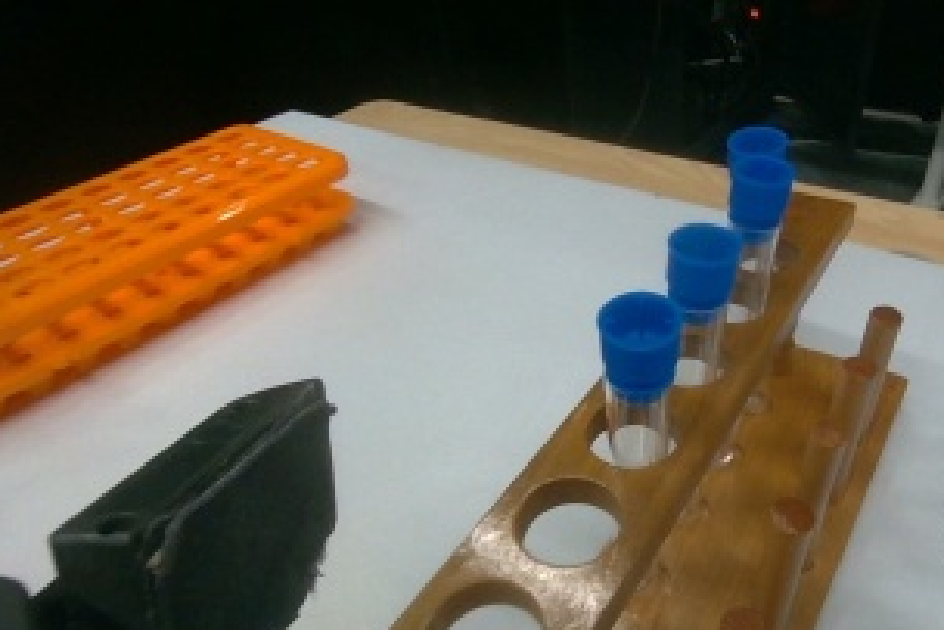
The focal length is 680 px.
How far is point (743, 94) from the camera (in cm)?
190.1
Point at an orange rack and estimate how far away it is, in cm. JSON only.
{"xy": [60, 280], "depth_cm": 32.2}
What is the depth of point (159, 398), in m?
0.324
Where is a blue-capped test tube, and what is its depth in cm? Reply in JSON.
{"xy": [641, 318], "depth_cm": 13.2}
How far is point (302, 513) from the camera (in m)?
0.080
